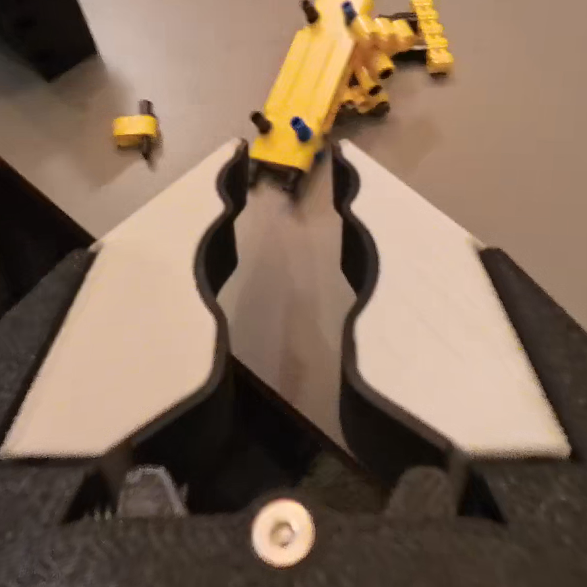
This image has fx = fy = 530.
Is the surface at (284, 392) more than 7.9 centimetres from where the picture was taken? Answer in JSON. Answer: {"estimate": true}
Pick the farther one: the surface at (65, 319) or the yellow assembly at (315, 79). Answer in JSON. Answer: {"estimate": "yellow assembly at (315, 79)"}
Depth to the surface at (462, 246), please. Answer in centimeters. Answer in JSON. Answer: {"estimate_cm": 9.6}
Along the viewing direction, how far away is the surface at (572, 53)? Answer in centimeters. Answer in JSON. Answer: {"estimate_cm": 20.6}
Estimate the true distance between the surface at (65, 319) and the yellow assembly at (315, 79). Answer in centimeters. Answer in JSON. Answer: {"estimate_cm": 13.1}
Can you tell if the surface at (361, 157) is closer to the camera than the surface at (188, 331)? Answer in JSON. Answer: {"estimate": false}
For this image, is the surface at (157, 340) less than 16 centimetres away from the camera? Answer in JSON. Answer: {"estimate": true}
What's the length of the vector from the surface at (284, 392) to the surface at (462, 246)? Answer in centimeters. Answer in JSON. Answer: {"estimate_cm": 8.4}
